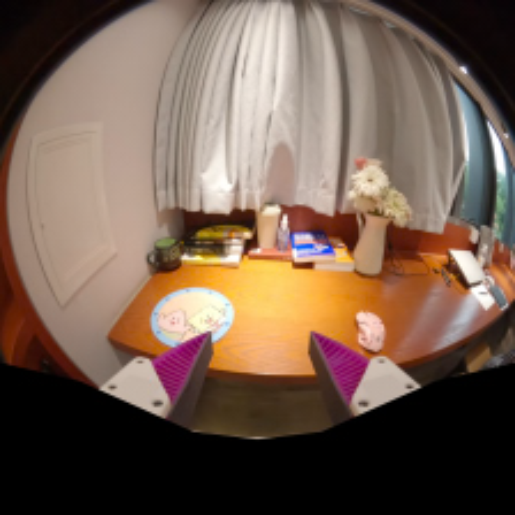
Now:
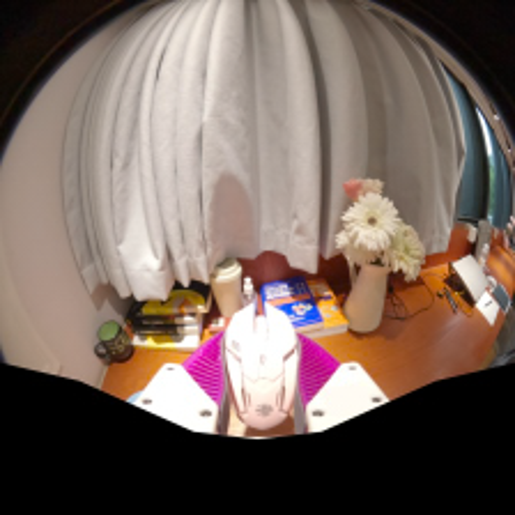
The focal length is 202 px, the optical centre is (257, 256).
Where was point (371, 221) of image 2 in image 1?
[369, 180]
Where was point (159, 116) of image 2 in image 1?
[245, 100]
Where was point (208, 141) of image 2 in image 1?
[274, 121]
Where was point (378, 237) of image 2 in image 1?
[372, 188]
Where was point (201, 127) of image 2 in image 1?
[271, 112]
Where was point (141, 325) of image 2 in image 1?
[193, 244]
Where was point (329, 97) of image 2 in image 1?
[351, 105]
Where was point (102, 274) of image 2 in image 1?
[171, 200]
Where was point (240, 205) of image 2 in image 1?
[287, 165]
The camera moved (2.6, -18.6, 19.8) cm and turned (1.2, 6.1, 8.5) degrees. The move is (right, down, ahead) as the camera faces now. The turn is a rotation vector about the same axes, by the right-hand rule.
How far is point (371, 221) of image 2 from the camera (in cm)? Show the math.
Match in image 1: (369, 180)
Lens distortion: too large to triangulate
Estimated depth ≈ 33.1 cm
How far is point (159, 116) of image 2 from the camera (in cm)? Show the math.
Match in image 1: (245, 100)
Lens distortion: too large to triangulate
Estimated depth ≈ 26.2 cm
